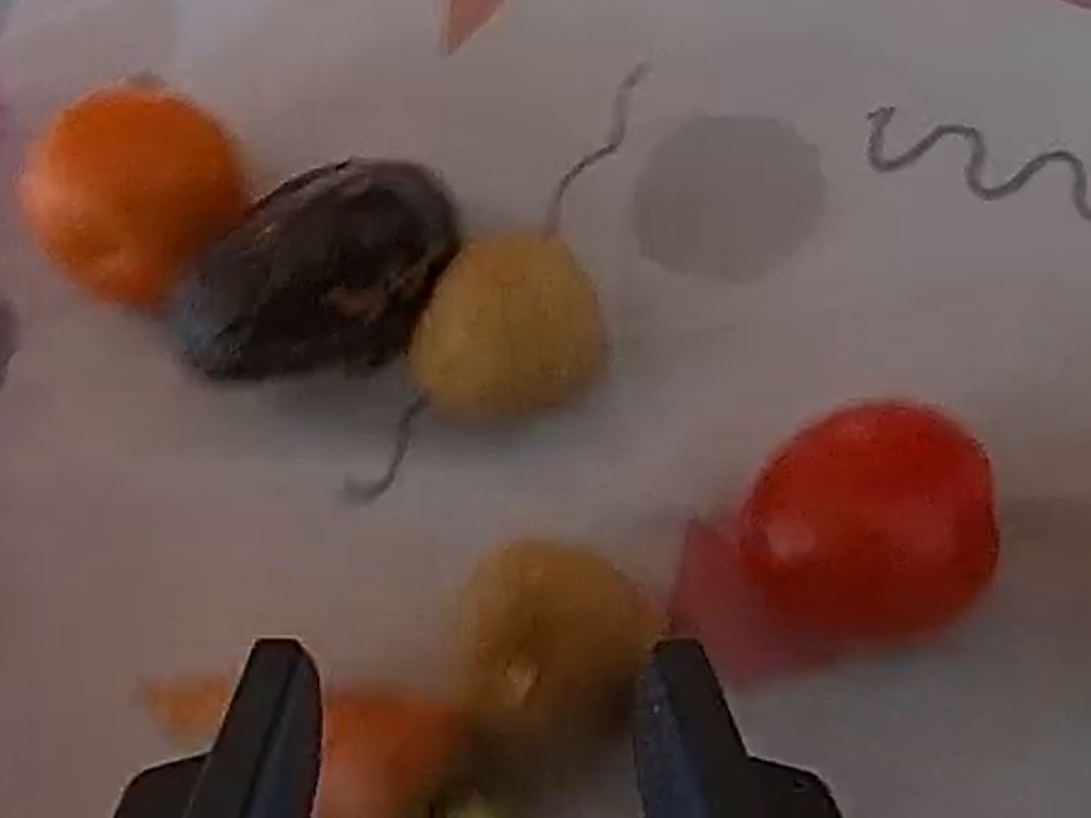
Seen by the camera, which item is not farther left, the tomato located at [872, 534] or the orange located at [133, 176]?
The tomato

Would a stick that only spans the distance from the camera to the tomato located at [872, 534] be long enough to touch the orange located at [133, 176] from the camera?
No

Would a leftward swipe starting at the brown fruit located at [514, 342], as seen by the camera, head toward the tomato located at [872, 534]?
No

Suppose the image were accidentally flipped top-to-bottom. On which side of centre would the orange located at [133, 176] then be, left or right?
Left

